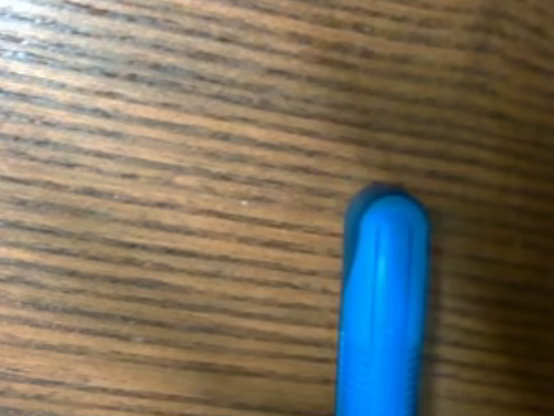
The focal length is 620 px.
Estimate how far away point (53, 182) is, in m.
0.086
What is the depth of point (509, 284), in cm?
9.5
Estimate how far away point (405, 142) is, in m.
0.087
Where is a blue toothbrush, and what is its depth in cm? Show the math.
Pixel: (382, 307)
Opposite edges: (337, 394), (416, 399)
Size in the image = sqrt((416 - 337)**2 + (399 - 394)**2) = 79 px
True size ~ 1.1 cm
Depth = focal length * true size / size in the image = 620 * 1.1 / 79 = 8.6 cm
